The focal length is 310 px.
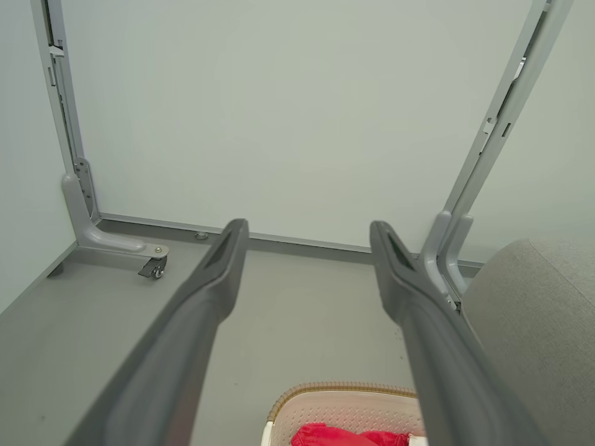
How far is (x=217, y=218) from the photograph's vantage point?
0.847m

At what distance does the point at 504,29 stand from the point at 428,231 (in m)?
0.517

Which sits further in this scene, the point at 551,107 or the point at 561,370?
the point at 551,107

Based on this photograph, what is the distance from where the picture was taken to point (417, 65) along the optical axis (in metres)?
0.644

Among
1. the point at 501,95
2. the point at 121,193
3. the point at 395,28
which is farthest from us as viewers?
the point at 121,193

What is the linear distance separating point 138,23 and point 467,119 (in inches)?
29.76

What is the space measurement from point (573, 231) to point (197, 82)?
112.7cm

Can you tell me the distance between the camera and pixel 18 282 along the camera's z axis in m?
0.562

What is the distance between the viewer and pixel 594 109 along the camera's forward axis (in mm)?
690

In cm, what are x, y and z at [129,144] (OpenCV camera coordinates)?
(-40.9, -19.2, 72.9)

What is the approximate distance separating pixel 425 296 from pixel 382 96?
0.696 metres

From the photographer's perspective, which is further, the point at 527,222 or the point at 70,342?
the point at 527,222

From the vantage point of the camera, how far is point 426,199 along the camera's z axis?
0.824 metres

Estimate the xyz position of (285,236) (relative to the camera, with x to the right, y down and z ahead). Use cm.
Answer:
(-3.4, 3.8, 88.4)

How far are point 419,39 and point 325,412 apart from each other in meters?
0.731

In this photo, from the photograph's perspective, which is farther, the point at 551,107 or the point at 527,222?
the point at 527,222

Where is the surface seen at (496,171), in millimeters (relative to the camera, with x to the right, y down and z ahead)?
(524, -136, 780)

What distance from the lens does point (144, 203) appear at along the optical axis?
0.820m

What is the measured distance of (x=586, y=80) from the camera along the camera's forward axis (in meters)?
0.653

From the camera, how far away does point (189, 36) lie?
0.605 meters

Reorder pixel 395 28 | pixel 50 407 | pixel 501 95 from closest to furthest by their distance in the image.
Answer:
pixel 50 407, pixel 395 28, pixel 501 95

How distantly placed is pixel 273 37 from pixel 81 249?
0.694m

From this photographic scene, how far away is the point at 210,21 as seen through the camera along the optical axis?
59.2 centimetres
